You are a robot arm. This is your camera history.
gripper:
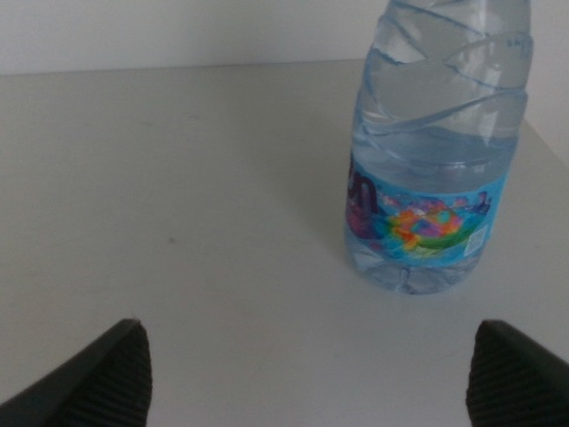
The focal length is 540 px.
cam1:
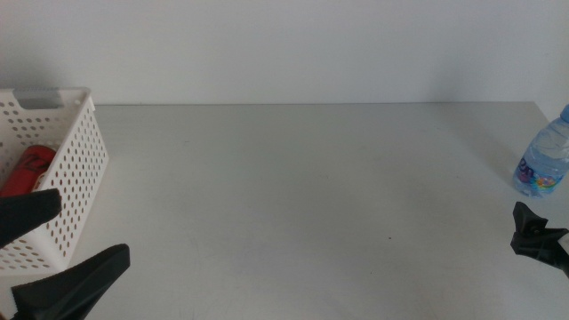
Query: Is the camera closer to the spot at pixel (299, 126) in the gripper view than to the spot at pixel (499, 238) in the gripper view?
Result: No.
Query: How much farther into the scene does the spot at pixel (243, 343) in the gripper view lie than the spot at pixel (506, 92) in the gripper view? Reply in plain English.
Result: The additional distance from the camera to the spot at pixel (243, 343) in the gripper view, beyond the spot at pixel (506, 92) in the gripper view, is 41 mm.
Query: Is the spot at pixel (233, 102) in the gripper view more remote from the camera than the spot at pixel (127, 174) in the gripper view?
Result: Yes.
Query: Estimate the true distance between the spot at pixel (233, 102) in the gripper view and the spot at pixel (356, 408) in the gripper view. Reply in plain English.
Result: The spot at pixel (233, 102) in the gripper view and the spot at pixel (356, 408) in the gripper view sit about 260 mm from each other.
